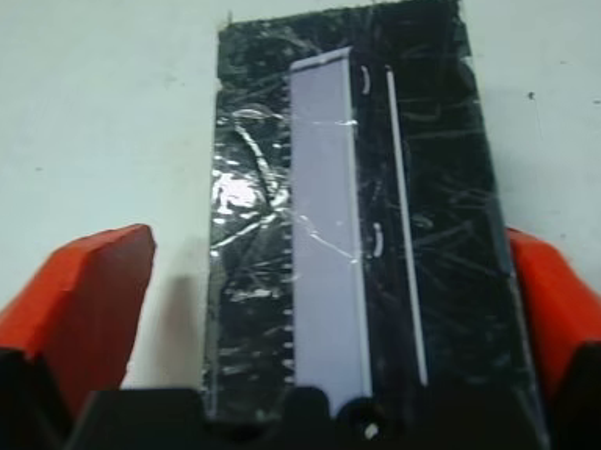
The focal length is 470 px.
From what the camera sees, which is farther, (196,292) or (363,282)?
(196,292)

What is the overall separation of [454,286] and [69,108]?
0.513ft

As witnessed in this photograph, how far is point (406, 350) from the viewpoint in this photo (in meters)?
0.083

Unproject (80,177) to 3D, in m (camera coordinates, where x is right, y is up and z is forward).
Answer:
(-0.075, 0.016, 0.165)

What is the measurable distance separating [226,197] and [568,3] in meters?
0.152

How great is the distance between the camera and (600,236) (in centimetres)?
13.3

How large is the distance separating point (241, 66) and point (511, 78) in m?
0.095

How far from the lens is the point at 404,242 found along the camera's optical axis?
0.311 ft

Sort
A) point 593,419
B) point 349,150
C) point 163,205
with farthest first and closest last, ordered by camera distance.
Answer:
point 163,205 > point 349,150 > point 593,419

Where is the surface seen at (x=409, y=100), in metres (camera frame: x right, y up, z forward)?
(0.025, 0.028, 0.111)

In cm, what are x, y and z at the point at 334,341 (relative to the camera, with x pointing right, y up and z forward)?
(0.6, -2.1, 8.5)

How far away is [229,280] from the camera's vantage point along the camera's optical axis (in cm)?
9.3

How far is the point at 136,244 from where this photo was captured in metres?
0.112

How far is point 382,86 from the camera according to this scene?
11.4cm

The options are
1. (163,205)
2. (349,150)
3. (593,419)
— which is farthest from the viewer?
(163,205)

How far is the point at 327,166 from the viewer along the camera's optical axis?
0.106 m

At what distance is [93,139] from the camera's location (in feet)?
0.565

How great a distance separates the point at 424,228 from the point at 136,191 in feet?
0.335

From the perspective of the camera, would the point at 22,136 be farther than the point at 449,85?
Yes

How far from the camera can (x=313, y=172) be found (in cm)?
10.5

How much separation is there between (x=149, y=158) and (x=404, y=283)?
0.358 ft

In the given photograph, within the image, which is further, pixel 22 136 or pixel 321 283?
pixel 22 136

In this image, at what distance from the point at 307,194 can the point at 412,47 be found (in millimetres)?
46
